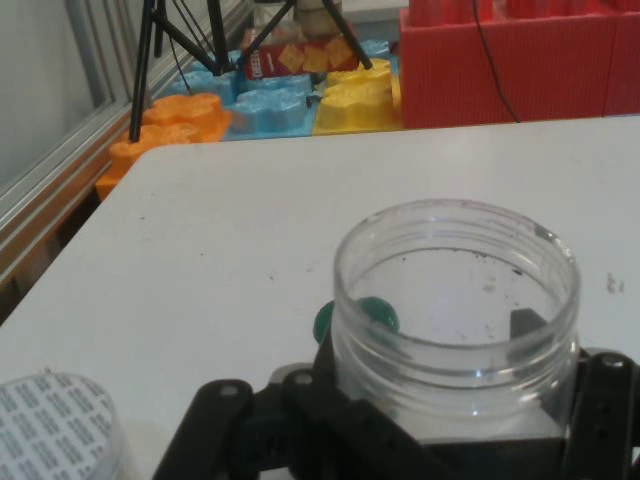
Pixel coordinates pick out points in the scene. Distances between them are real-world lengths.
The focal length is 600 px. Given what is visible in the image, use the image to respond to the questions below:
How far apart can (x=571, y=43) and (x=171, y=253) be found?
2.171ft

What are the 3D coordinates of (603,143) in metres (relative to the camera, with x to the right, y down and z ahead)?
(0.259, -0.088, 0.564)

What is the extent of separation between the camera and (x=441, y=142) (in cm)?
59.6

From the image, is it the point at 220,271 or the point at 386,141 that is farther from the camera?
the point at 386,141

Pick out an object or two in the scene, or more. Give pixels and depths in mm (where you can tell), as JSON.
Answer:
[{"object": "green cap", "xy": [377, 312]}, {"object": "lid", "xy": [59, 424], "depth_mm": 185}]

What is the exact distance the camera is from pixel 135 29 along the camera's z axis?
3.483 feet

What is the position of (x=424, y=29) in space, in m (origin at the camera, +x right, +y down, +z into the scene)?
(0.140, -0.291, 0.846)

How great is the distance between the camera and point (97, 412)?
186 millimetres

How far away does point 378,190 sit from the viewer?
525 millimetres

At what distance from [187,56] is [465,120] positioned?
558 mm

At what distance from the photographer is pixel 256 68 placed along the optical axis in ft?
3.567

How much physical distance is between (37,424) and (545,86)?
2.793 ft

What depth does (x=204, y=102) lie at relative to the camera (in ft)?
3.161

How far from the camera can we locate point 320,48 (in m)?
1.078

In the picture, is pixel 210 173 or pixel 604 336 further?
pixel 210 173

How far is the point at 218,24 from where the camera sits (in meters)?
1.015

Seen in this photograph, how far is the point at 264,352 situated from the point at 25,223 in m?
0.458
